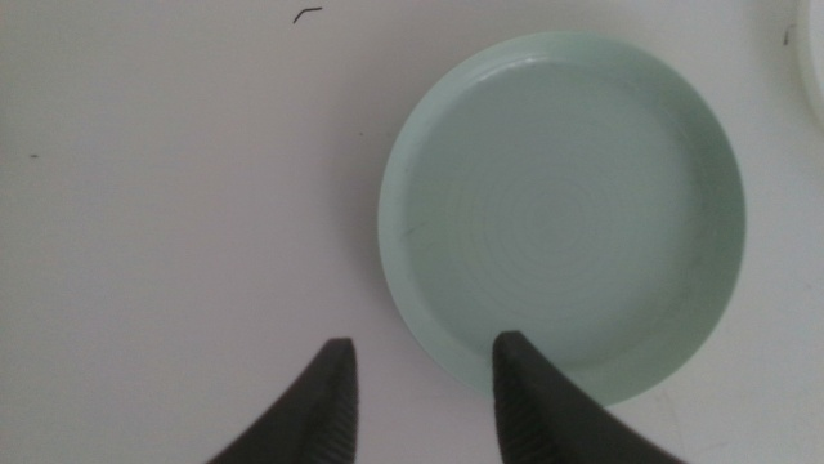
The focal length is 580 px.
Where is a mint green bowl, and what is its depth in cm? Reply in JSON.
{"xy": [564, 212], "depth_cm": 30.6}
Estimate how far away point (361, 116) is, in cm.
30.2
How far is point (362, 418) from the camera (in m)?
0.30
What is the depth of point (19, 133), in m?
0.29
